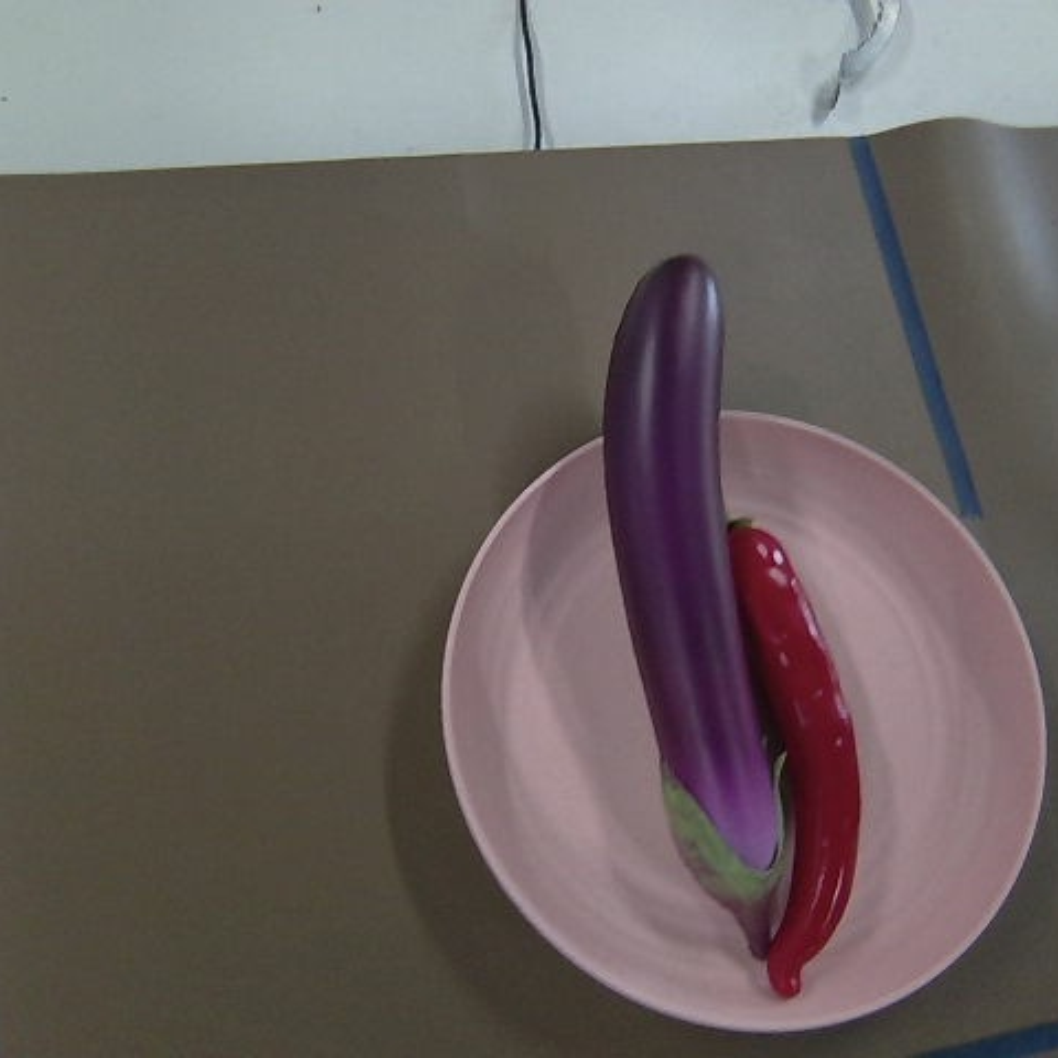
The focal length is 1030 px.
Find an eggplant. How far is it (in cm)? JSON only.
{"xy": [668, 519], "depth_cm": 34.1}
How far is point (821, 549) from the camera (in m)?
0.407
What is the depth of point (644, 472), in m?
0.343
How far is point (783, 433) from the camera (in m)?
0.412
